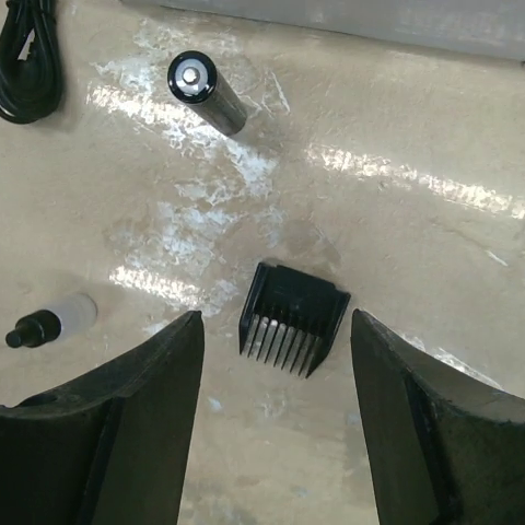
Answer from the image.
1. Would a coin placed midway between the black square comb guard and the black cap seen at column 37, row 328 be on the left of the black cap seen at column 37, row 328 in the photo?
no
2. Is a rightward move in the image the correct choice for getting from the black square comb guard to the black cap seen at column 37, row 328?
no
